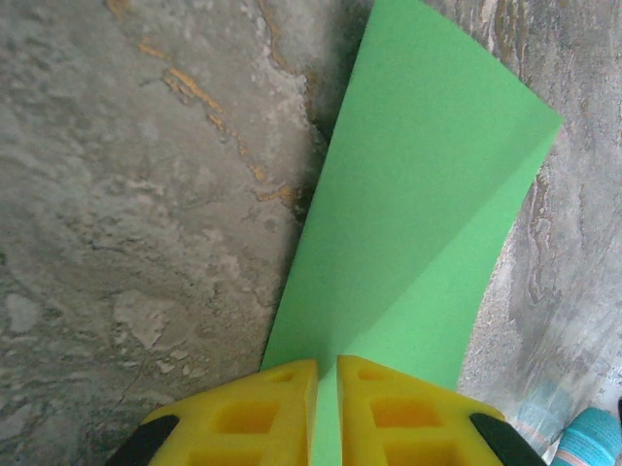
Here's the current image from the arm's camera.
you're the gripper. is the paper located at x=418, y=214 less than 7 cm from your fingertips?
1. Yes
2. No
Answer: 1
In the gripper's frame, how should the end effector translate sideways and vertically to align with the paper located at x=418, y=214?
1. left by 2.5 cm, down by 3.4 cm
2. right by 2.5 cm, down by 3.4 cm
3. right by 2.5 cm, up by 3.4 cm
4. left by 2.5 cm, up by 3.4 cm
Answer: 3
